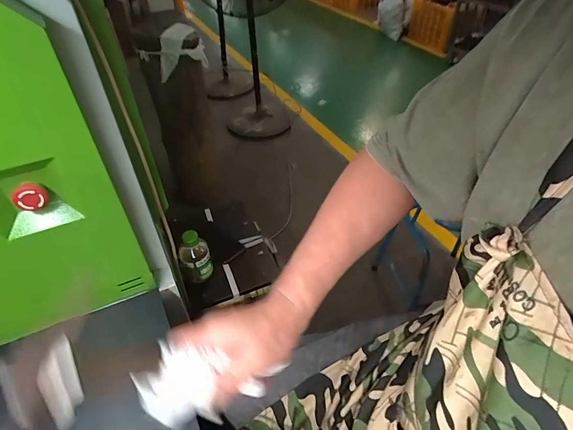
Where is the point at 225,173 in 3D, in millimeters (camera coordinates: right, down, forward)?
(-318, -219, 1921)

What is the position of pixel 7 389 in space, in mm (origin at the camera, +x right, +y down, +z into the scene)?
(-197, 123, 258)

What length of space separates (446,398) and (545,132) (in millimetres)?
204

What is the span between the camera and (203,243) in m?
0.91

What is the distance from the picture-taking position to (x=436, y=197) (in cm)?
38.7

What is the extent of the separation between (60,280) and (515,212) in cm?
63.1

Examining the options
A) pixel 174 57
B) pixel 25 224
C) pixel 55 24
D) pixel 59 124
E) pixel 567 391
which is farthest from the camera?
pixel 174 57

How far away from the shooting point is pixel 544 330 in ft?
0.68

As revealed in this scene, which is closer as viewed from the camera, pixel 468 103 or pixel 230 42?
pixel 468 103

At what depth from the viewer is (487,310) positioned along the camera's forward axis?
10.50 inches

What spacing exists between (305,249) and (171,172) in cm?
142.4

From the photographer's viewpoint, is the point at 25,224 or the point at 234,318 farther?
the point at 25,224

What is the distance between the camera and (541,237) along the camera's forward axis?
221mm

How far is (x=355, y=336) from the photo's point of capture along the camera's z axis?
0.55 metres

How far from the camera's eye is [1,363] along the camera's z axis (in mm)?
254

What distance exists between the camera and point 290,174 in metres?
2.14

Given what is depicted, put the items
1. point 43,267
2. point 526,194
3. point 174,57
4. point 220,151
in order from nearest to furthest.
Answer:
1. point 526,194
2. point 43,267
3. point 174,57
4. point 220,151

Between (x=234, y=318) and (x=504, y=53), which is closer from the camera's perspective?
(x=504, y=53)

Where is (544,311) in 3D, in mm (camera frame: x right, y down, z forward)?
(147, 55, 209)

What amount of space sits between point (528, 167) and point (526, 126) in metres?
0.03

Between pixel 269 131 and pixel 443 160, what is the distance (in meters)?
1.95

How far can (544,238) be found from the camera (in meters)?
0.22

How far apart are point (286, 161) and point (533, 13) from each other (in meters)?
1.88
